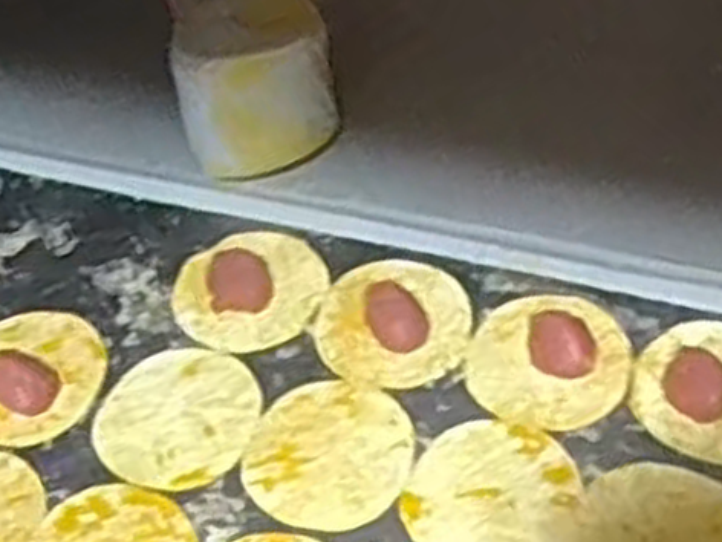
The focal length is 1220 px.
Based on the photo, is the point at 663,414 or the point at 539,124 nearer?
the point at 663,414

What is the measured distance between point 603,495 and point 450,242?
0.594 feet

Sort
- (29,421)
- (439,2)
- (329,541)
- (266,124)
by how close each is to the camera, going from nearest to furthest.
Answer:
1. (329,541)
2. (29,421)
3. (266,124)
4. (439,2)

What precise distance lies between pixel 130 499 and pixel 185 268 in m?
0.145

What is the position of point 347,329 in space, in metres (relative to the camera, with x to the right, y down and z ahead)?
(-0.007, 0.031, 0.645)

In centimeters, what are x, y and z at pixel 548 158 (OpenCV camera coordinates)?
(14.7, -8.8, 96.2)

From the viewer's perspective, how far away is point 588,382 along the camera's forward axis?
2.003 ft

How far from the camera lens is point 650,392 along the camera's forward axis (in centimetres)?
60.1

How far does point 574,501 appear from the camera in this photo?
0.571 metres

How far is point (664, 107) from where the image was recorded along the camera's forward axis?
928mm

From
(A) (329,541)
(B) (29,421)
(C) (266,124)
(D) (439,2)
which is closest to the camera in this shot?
(A) (329,541)

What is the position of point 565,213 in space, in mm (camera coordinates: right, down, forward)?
(120, -34, 716)

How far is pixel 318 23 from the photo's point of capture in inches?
27.78

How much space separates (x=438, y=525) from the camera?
0.569 m

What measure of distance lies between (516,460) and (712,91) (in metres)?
0.437

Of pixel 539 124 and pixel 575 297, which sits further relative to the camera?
pixel 539 124

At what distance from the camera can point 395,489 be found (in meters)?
0.584

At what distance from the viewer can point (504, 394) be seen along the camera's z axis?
61.1 centimetres

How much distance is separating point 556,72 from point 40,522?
53.4 centimetres

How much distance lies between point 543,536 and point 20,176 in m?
0.387

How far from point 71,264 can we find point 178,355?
9.6 cm

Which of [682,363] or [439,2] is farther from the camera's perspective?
[439,2]

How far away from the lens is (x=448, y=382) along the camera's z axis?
0.620 meters
